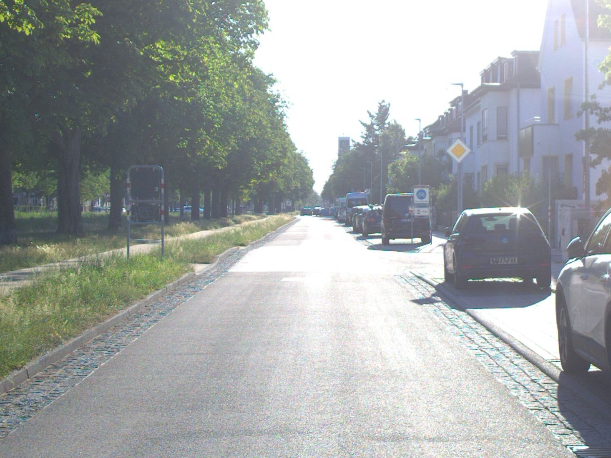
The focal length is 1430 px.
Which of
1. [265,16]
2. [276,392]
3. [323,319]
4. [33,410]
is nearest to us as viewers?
[33,410]

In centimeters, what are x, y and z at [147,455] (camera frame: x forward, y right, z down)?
(910, -101, 143)

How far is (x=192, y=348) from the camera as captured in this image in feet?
51.3

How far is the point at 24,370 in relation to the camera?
13043 mm

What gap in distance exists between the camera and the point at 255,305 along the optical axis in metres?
21.6

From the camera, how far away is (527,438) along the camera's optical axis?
995 cm

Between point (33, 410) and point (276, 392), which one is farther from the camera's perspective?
point (276, 392)

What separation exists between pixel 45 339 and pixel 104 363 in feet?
2.16

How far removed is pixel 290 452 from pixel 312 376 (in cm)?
402

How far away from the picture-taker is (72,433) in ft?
33.2

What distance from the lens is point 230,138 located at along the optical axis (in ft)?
224

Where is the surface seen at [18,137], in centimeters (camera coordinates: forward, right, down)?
(3528, -705, -225)

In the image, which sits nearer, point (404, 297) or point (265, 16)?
point (404, 297)

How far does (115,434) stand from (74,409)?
51.5 inches

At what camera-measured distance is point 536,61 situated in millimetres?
74364

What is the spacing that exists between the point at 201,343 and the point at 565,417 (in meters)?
6.05

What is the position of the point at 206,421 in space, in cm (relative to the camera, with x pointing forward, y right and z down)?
(1040, -72, 139)

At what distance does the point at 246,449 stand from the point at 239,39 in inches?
1629

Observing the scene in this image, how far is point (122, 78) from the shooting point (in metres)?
37.3

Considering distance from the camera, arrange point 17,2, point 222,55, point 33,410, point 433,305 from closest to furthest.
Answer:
1. point 33,410
2. point 433,305
3. point 17,2
4. point 222,55

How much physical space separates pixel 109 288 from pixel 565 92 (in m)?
41.7

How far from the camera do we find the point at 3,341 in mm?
13232

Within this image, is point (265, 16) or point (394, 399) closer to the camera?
point (394, 399)
